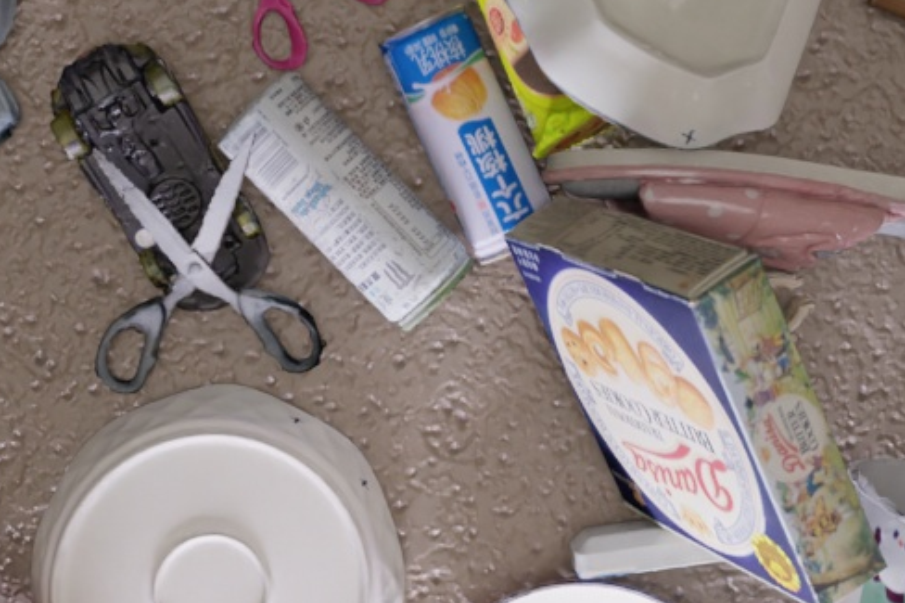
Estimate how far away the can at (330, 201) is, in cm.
92.2
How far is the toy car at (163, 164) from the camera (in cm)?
92.3
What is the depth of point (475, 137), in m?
0.903
